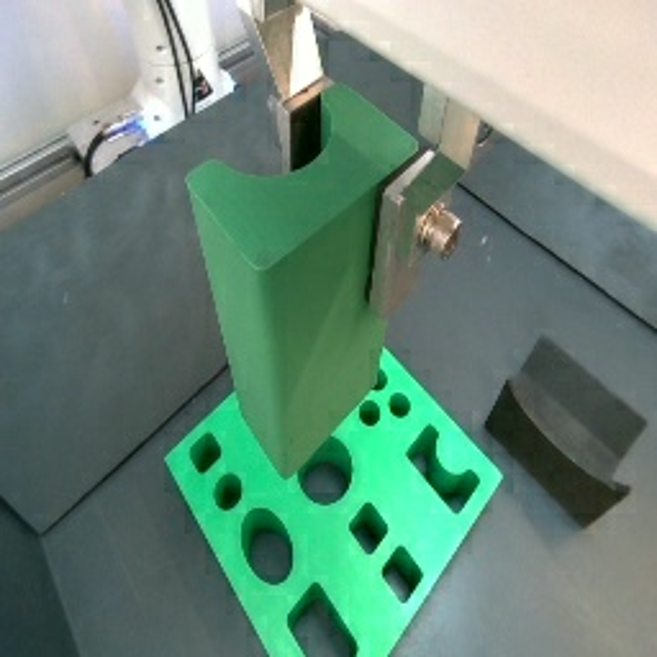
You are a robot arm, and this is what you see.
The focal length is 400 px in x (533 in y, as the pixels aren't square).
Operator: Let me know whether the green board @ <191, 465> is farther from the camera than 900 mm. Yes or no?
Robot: no
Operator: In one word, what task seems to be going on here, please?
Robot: Insertion
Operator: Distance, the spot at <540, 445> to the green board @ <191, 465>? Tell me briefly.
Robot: 344 mm or so.
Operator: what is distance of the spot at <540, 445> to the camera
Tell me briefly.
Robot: Maybe 398 mm.
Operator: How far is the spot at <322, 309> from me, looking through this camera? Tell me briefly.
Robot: It's 122 mm away.
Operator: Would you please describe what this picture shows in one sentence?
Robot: A robot gripper holds a tall green block with a curved notch above a bright green board with holes of various shapes, while a dark curved block lies on the grey surface to the right.
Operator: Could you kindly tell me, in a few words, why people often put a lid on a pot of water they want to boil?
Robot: To heat it faster.
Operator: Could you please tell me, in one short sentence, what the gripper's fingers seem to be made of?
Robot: They seem to be made of shiny metal.
